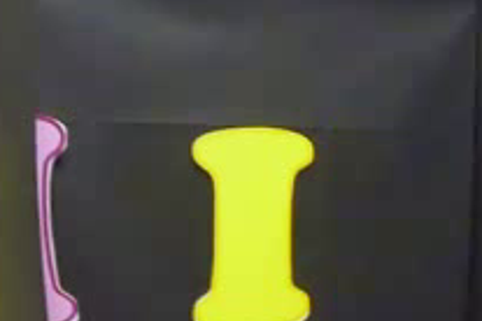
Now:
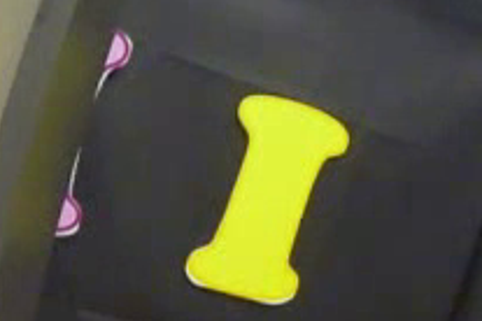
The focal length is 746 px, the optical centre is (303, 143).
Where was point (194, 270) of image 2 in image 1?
[203, 320]
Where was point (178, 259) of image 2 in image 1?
[183, 314]
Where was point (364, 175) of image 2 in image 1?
[339, 175]
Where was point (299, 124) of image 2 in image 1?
[258, 147]
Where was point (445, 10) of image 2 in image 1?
out of view
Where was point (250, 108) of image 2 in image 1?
[203, 147]
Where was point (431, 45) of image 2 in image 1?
[365, 25]
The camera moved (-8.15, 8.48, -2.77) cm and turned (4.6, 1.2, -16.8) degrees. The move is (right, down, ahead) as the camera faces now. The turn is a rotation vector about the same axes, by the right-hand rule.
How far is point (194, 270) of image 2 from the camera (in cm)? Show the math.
In image 1: (203, 320)
Lens distortion: too large to triangulate
Depth by eye ≈ 93.0 cm
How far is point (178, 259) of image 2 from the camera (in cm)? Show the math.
In image 1: (183, 314)
Lens distortion: too large to triangulate
Depth by eye ≈ 92.3 cm
